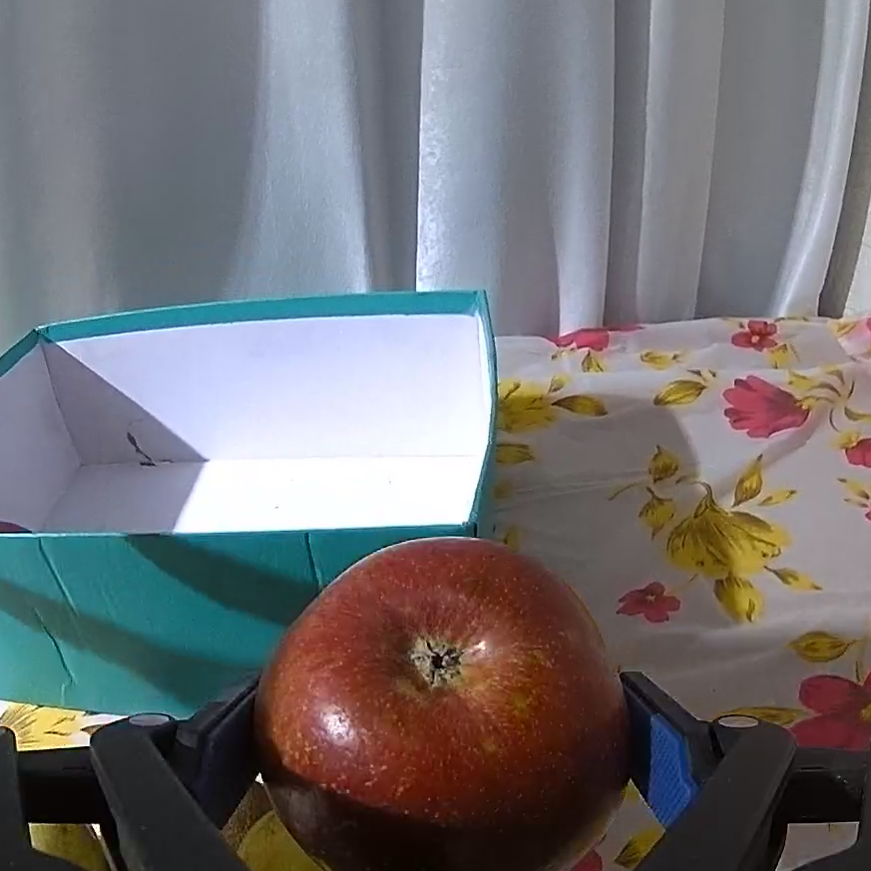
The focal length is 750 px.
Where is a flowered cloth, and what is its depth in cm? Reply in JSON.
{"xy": [827, 530], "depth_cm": 38.3}
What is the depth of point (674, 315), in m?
0.610
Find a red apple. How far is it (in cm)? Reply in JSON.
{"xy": [439, 714], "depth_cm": 10.0}
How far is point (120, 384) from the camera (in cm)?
43.6
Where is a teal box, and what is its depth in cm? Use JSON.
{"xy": [195, 467], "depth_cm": 46.4}
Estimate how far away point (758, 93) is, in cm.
50.2
